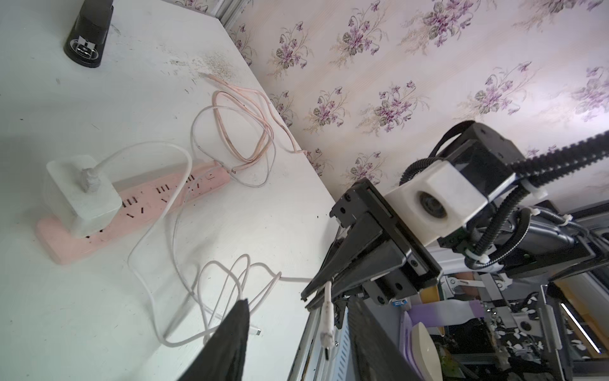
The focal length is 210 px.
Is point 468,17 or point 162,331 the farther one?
point 468,17

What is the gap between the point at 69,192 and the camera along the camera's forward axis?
0.175m

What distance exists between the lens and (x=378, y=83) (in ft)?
2.115

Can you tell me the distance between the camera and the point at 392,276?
0.195 m

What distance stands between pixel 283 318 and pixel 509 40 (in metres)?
0.791

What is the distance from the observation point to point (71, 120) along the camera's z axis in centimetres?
26.5

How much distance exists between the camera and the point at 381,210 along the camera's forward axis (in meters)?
0.189

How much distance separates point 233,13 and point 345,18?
1.181 ft

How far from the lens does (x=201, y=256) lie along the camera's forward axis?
0.322 m

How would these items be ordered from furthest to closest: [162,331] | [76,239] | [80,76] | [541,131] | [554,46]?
[541,131] > [554,46] > [80,76] > [162,331] > [76,239]

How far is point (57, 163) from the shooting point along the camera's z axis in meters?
0.177

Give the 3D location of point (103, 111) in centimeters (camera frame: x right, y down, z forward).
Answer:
(-27.6, -10.0, 29.8)

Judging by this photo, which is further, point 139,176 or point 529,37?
point 529,37

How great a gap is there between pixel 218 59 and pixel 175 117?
10.33 inches

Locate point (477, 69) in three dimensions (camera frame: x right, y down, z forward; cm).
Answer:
(46.4, -29.2, 56.0)

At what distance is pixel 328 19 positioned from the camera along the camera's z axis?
0.624 meters

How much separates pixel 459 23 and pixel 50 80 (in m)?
0.807
